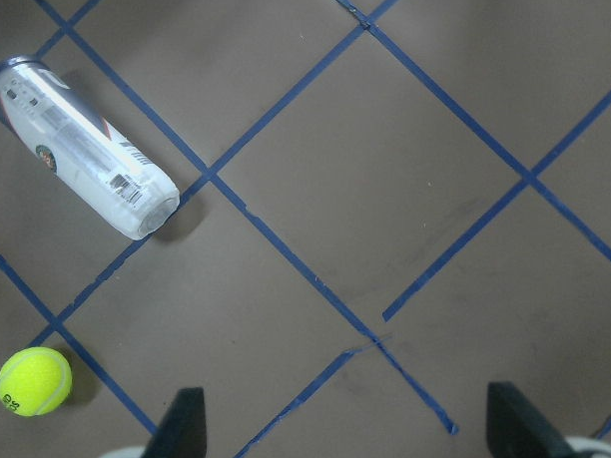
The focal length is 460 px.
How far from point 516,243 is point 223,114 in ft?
1.13

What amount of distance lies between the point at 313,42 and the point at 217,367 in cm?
37.0

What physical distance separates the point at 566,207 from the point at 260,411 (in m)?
0.39

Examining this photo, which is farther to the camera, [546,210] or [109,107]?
[109,107]

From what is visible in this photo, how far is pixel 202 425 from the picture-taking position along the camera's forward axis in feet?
0.47

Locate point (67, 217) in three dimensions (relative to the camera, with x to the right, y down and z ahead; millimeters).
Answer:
(-267, -13, 520)

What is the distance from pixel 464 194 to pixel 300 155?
0.18 meters

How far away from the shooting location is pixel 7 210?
52.6 cm

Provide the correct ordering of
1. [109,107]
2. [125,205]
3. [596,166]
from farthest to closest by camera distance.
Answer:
1. [109,107]
2. [596,166]
3. [125,205]

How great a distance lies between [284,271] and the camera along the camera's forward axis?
50.0 cm

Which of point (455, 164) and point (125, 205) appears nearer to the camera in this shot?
point (125, 205)

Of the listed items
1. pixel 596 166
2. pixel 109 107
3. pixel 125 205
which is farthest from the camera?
pixel 109 107

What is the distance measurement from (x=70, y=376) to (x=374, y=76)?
17.91 inches

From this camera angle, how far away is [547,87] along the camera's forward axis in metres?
0.49

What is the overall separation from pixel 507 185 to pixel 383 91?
0.17 meters

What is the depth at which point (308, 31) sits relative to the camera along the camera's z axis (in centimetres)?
50.9

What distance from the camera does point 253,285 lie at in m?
0.50

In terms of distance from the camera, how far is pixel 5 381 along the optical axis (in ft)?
1.47

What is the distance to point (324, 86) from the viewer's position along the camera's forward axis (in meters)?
0.51

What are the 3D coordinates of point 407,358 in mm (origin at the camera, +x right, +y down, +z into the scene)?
(108, 137, 487)

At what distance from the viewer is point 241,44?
514mm

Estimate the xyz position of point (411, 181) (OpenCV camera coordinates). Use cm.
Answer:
(11.3, -5.1, 49.4)
